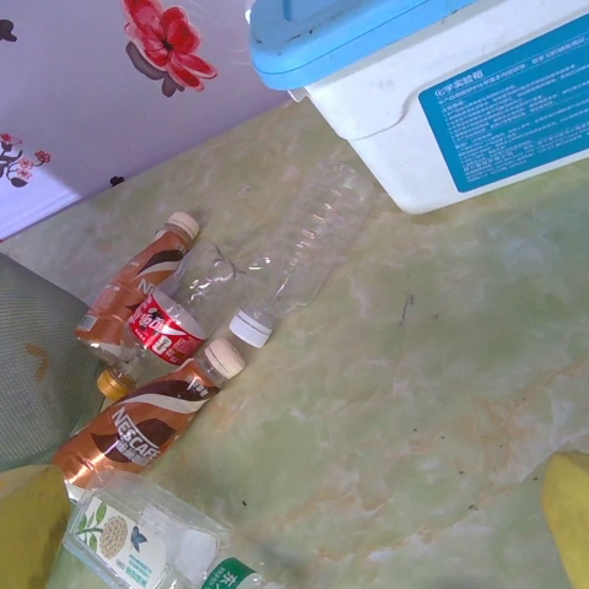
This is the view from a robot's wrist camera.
If you stood behind the camera looking the way it points, which hand would be on the side of the Nescafe bottle at pixel (138, 430): right or left?
Left
If the hand sits mid-frame, which side of it, right or left, has more room to spare because of the Nescafe bottle at pixel (138, 430)?
Right
Judging by the camera image, is 'the gripper is not to the right of the red-labelled bottle at pixel (162, 329)' false or true?
False
Is the red-labelled bottle at pixel (162, 329) farther from the left or right edge of the photo?
Right
